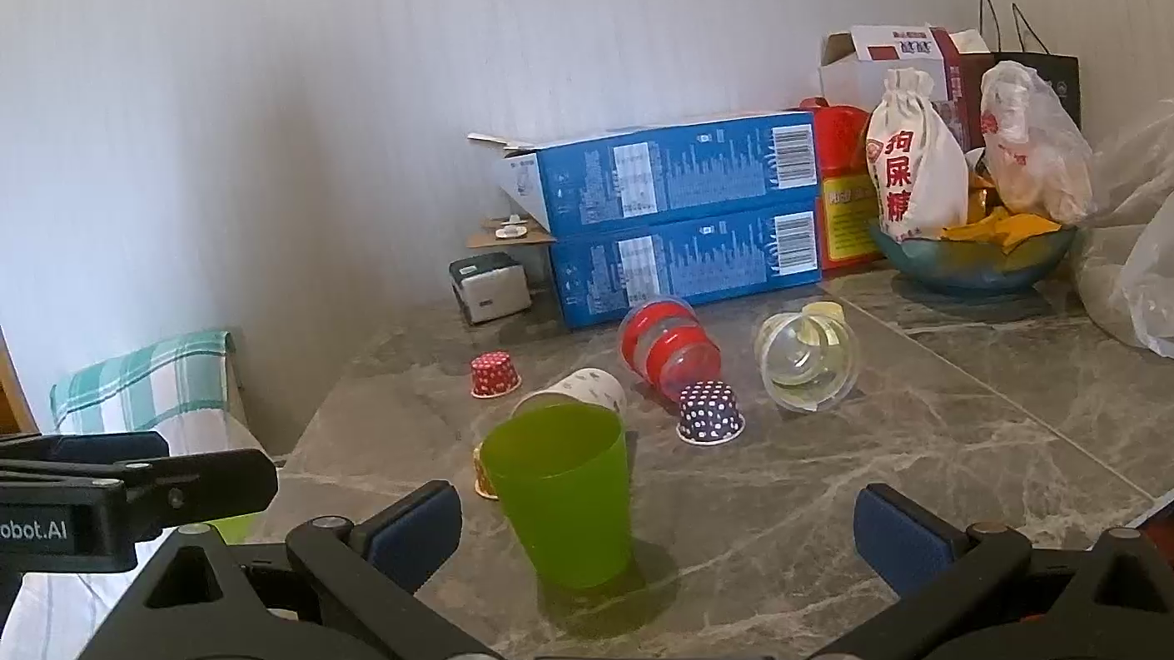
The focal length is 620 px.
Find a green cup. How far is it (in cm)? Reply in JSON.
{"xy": [584, 512], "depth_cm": 29.1}
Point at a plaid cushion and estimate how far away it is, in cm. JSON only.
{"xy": [173, 376], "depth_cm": 75.8}
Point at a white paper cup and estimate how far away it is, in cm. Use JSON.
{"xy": [589, 384], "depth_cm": 42.3}
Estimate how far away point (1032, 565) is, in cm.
7.7
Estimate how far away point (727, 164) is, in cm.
67.0
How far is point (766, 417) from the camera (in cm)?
45.4
